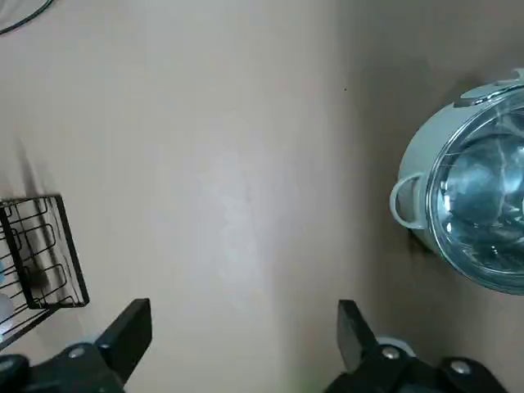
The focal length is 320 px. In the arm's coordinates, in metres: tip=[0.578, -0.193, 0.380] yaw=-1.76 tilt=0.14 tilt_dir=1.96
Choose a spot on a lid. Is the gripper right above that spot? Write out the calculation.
Lid: pixel (476, 196)
Going straight down, the gripper lands at: (290, 184)
Error right in the image ≈ 0.264 m
Error up in the image ≈ -0.005 m
Image right, in the arm's axes = (cos(yaw), sin(yaw)) = (cos(-1.76), sin(-1.76)) = (-0.188, -0.982)
Image up, in the arm's axes = (-sin(yaw), cos(yaw)) = (0.982, -0.188)
Move = error right · image right + error up · image up = 0.264 · (-0.188, -0.982) + (-0.005) · (0.982, -0.188) = (-0.055, -0.258) m
New position = tip + move = (0.578, -0.193) + (-0.055, -0.258) = (0.523, -0.451) m
Length of the move = √((-0.055)² + (-0.258)²) = 0.264 m
Lined up (within 0.02 m)? 0.264 ≥ 0.02, so no
